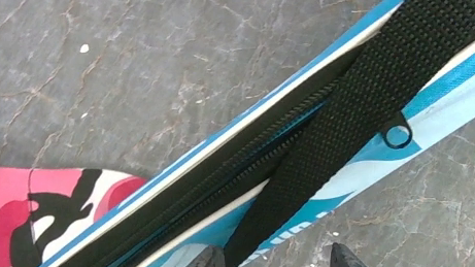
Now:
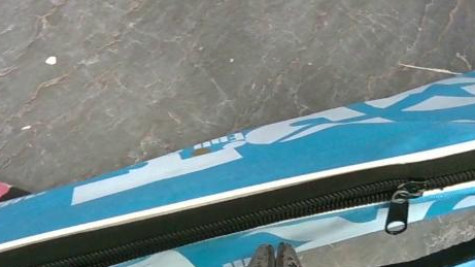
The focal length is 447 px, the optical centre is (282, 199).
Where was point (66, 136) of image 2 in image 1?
[116, 111]
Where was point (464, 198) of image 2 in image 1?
moved
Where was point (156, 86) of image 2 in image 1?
[176, 34]
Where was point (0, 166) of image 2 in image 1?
[76, 155]
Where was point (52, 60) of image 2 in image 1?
[85, 48]
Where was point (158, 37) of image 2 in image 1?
out of view
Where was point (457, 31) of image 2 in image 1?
out of view
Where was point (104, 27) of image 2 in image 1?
out of view
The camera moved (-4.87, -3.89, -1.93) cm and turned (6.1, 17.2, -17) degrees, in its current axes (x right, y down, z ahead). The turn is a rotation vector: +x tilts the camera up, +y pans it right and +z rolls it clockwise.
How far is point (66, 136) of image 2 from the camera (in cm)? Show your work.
In image 1: (116, 111)
Lens distortion: small
Corrected for the turn = (116, 111) rotated by (-6.1, -17.2, 17) degrees = (-20, 76)
Parallax in x = -20 - 66 = -86 px
Pixels from centre = -20 - 282 = -302 px
Depth = (focal length * move right - pixels from centre * move ahead) / parallax = (447 * (-4.87) - (-302) * (-1.93)) / (-86) = (-2176.89 - 582.86) / (-86) = -2759.75 / (-86) = 32.1 cm
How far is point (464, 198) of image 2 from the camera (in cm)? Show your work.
In image 1: it moved, so can't triangulate
Estimated depth ~ 17.4 cm
